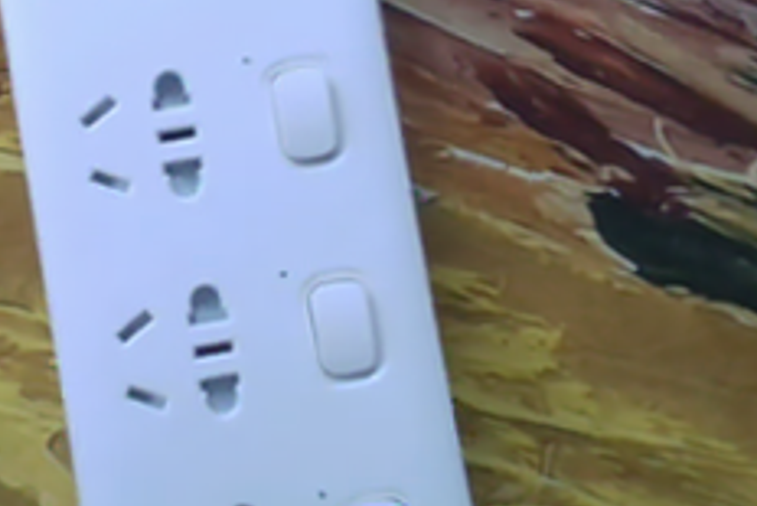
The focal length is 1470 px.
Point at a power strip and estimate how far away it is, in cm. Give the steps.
Position in the image: (220, 194)
Opposite edges: (34, 201), (400, 135)
Apparent size = √((400 - 34)² + (201 - 135)²) = 372 px
Actual size ≈ 7.1 cm
Depth = focal length · actual size / apparent size = 1470 · 7.1 / 372 = 28.1 cm
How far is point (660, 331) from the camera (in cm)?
30.6
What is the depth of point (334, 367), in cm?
27.5
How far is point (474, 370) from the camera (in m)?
0.30
